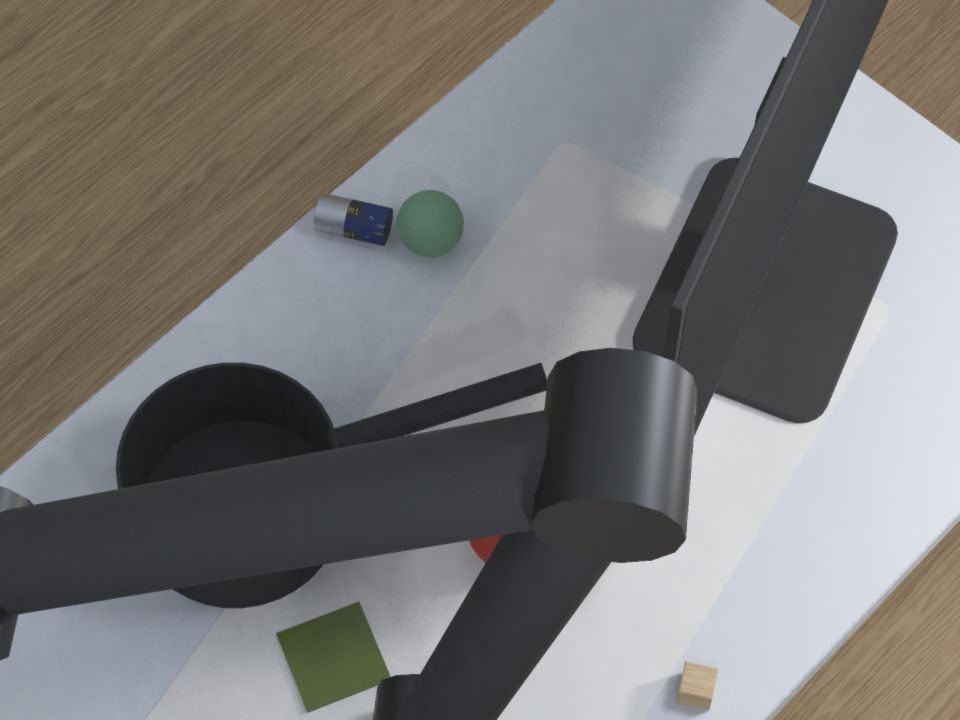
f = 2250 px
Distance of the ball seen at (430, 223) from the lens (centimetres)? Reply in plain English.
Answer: The range from the camera to the ball seen at (430, 223) is 186 centimeters.
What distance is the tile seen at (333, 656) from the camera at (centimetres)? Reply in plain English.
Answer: The camera is separated from the tile seen at (333, 656) by 174 centimeters.
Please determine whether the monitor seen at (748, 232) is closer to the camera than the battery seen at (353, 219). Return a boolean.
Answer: True
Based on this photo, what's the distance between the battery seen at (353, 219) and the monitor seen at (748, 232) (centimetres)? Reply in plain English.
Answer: Measured in 3D, the distance from the battery seen at (353, 219) to the monitor seen at (748, 232) is 45 centimeters.
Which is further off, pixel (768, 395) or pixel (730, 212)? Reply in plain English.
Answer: Of pixel (768, 395) and pixel (730, 212), the one sitting further away is pixel (768, 395).
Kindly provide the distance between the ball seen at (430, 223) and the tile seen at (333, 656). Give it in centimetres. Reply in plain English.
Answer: A string stretched from the ball seen at (430, 223) to the tile seen at (333, 656) would measure 37 centimeters.
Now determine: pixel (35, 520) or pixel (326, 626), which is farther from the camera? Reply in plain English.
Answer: Of pixel (35, 520) and pixel (326, 626), the more distant from the viewpoint is pixel (326, 626).
